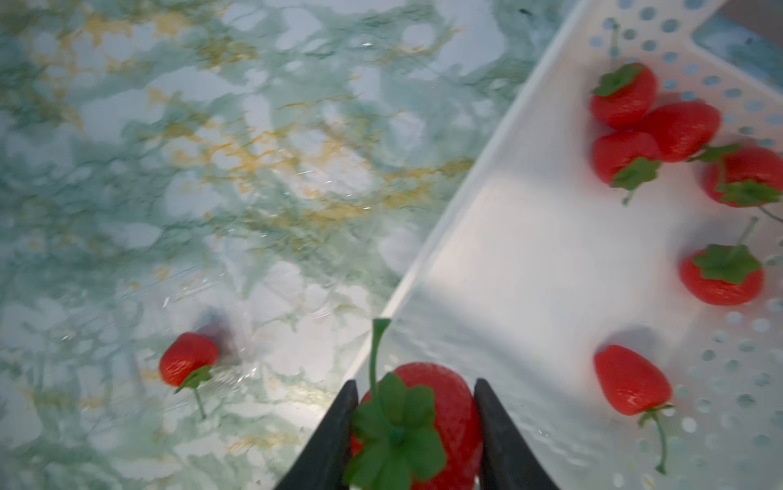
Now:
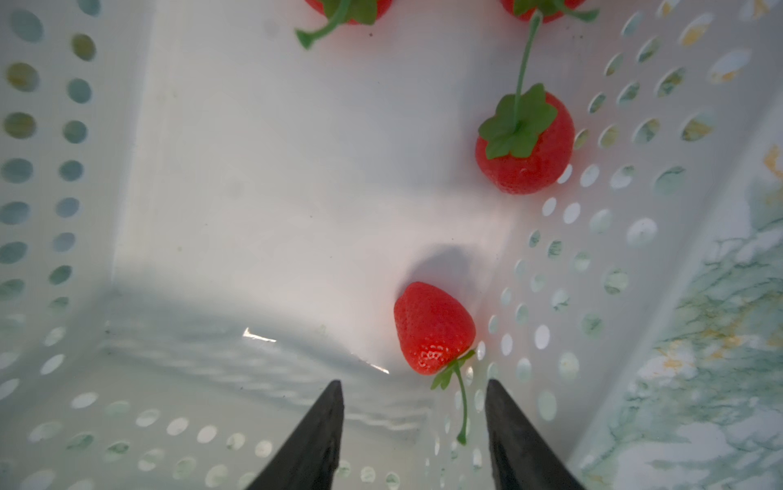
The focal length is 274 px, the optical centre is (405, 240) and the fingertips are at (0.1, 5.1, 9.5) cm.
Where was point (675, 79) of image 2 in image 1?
out of view
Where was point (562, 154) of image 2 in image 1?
[755, 287]
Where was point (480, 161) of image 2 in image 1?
[685, 277]
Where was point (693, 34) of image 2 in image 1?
out of view
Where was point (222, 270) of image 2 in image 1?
[484, 301]
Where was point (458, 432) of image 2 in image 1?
[652, 463]
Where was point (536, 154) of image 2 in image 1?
[743, 284]
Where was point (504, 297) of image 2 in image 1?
[691, 372]
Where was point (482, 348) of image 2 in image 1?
[672, 407]
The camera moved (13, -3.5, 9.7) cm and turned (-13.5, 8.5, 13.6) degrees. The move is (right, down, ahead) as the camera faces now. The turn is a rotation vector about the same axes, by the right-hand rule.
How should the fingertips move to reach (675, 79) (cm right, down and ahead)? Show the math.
Match in image 1: out of view, so can't triangulate
Depth by eye ~ 8.5 cm
Right of the camera ~ 8.3 cm
Down from the camera ~ -4.6 cm
Offset = (right, down, depth) - fingertips = (8.3, -4.6, 8.5) - (0.1, 5.1, 9.5) = (8.2, -9.7, -1.0) cm
If I closed now, would that point be between the fingertips? no
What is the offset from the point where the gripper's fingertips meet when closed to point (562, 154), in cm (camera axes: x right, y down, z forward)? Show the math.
Match in image 1: (755, 287)
Lens distortion: small
With the camera's turn undone = (755, 287) rotated by (13.5, -8.5, -13.6) degrees = (664, 152)
Disparity in x = 664 - 562 = 102 px
Pixels from centre = 664 - 405 = 259 px
Depth = (focal length * move right - pixels from centre * move ahead) / disparity = (274 * 13 - 259 * 9.7) / 102 = (3562 - 2512.3) / 102 = 1049.7 / 102 = 10.3 cm
Right of the camera ~ 5.9 cm
Down from the camera ~ -3.0 cm
Offset = (right, down, depth) - fingertips = (5.9, -3.0, 10.3) - (0.1, 5.1, 9.5) = (5.8, -8.1, 0.8) cm
If I closed now, would that point be between the fingertips? no
